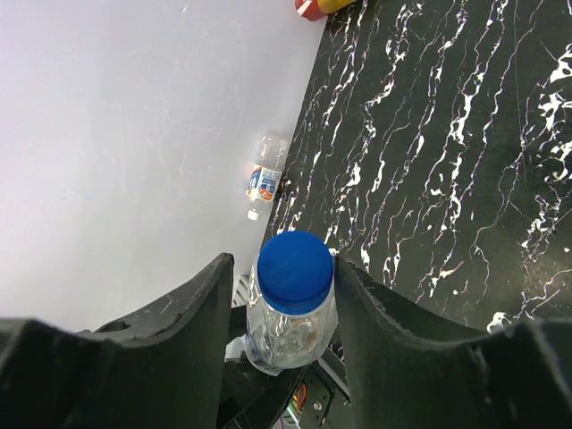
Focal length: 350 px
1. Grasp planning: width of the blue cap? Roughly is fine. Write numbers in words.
three centimetres
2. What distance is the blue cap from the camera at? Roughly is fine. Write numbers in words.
thirteen centimetres
